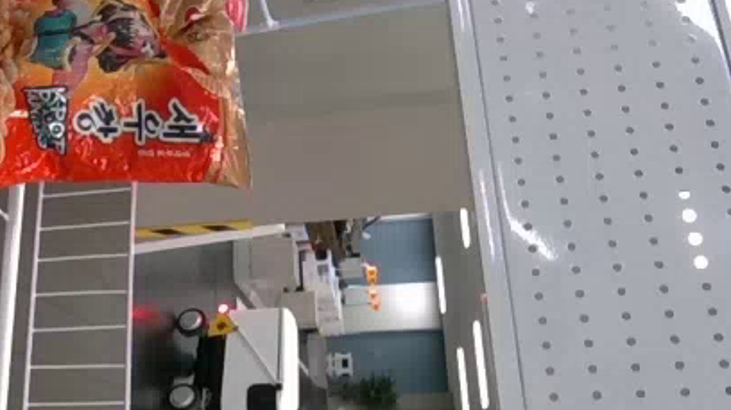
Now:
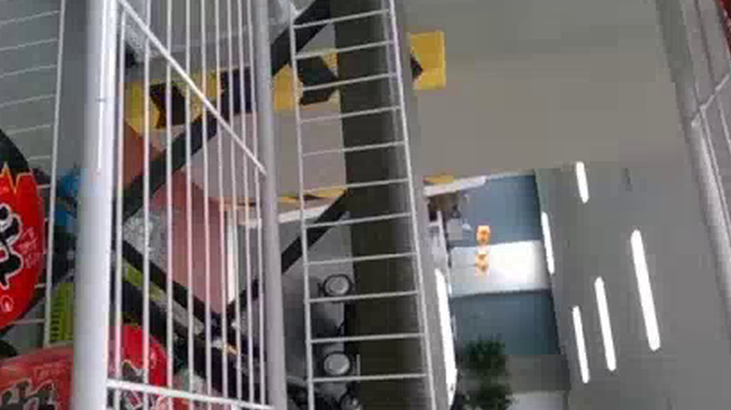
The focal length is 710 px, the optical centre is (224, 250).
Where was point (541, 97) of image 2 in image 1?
[432, 147]
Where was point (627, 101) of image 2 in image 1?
hidden
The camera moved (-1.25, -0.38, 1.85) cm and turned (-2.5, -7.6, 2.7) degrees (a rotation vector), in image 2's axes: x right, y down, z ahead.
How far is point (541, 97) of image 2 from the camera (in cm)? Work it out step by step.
Match in image 1: (432, 147)
Lens distortion: small
With the camera's turn undone = (432, 147) rotated by (2.5, 7.6, -2.7) degrees = (535, 97)
Parallax in x = 535 - 541 = -6 px, too small to triangulate
Depth by eye ≈ 174.5 cm
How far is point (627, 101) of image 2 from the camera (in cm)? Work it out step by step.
Match in image 1: hidden, so can't triangulate
Depth by eye ≈ 176.6 cm
